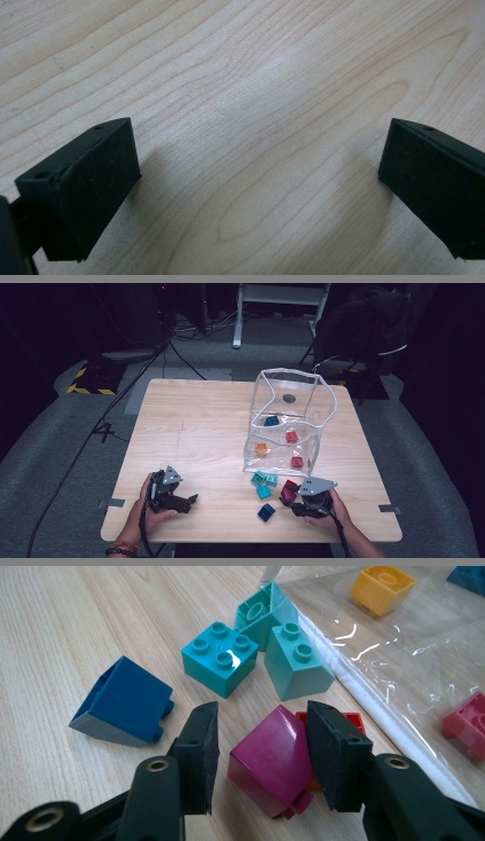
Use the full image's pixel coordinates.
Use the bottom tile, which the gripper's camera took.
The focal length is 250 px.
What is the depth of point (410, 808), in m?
0.05
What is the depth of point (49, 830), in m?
0.05
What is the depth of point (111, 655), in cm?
15.3
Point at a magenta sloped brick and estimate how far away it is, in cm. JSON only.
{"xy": [269, 758], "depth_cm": 8.7}
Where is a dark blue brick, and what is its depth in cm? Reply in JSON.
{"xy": [122, 700], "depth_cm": 10.9}
